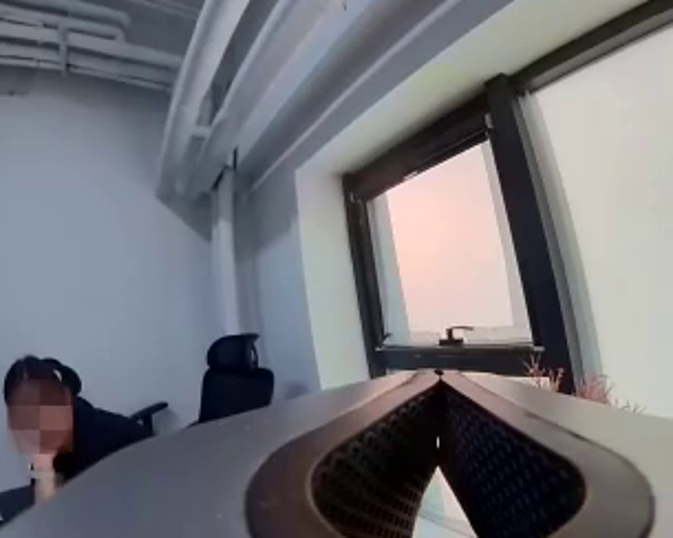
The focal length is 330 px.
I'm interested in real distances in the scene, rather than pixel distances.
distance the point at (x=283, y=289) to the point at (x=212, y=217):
72cm.
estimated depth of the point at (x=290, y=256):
163cm.
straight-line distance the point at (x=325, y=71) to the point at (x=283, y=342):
131cm.
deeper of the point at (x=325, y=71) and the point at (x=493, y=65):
The point at (x=325, y=71).
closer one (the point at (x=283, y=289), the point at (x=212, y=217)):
The point at (x=283, y=289).
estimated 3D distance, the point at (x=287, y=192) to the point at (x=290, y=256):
30cm.
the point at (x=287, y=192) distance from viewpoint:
162cm.
